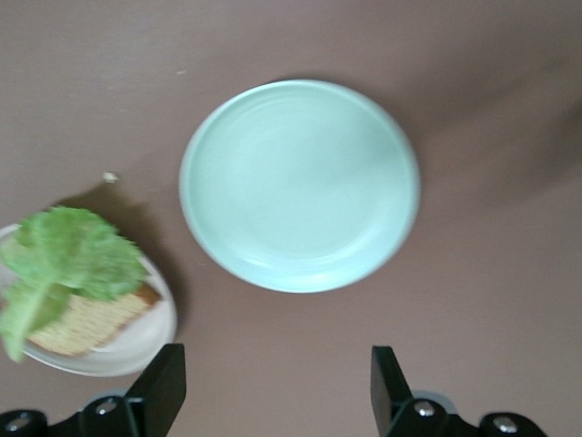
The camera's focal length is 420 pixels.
- What's the range from the camera to the spot at pixel (327,54), in millimetres? Roughly is fine. Reply in plain English.
- It's roughly 324 millimetres from the lens.
- Which is farther out, the spot at pixel (264,64) or the spot at pixel (199,372)? Reply in plain English.
- The spot at pixel (199,372), I'd say.
- Which of the spot at pixel (362,112) and the spot at pixel (117,341) is at the front, depth-wise? Reply in plain English.
- The spot at pixel (362,112) is nearer the lens.
- distance from camera to the spot at pixel (386,322), in millimetres? Roughly is fine. Reply in plain English.
- I'd say 450 millimetres.
